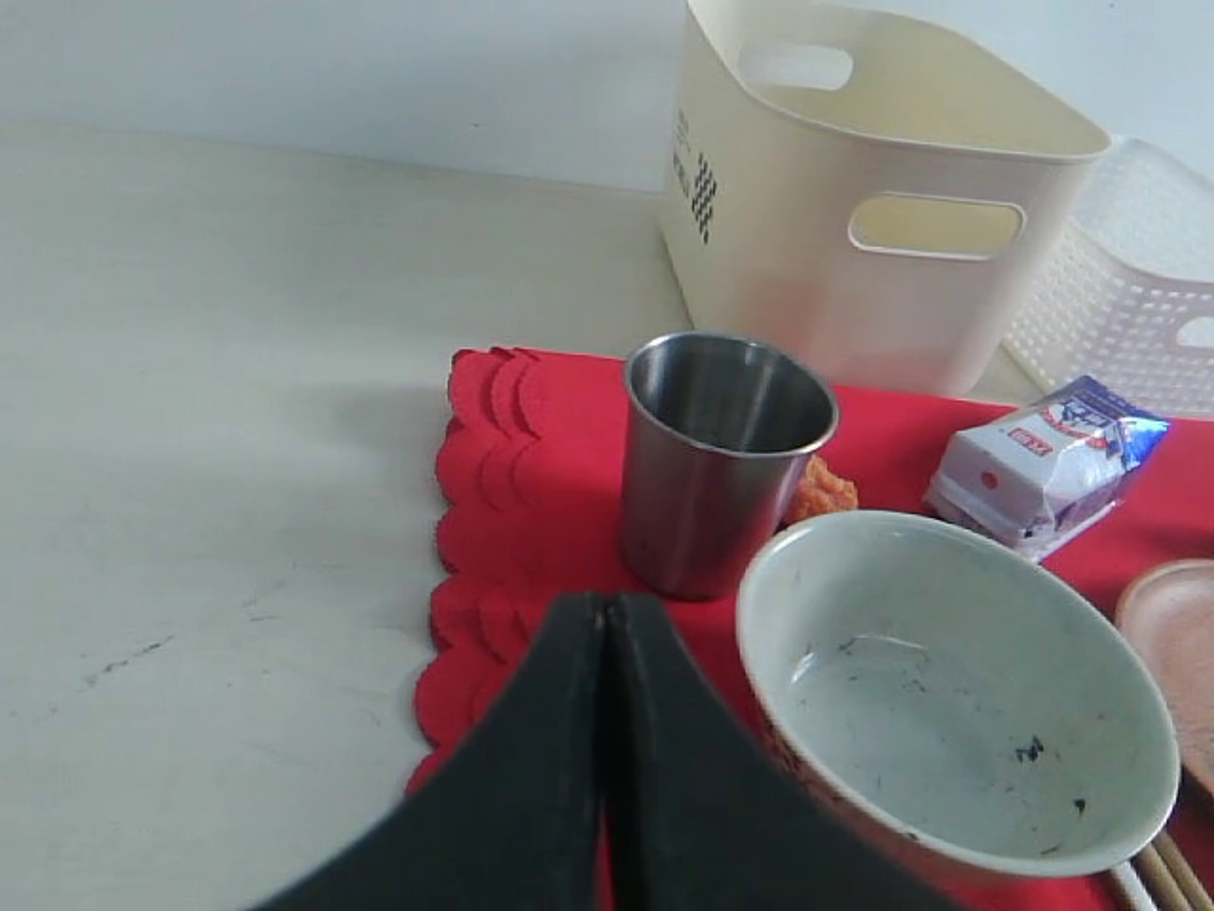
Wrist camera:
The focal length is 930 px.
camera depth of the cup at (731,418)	358 millimetres.
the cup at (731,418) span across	61 millimetres.
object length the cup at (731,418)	96 millimetres.
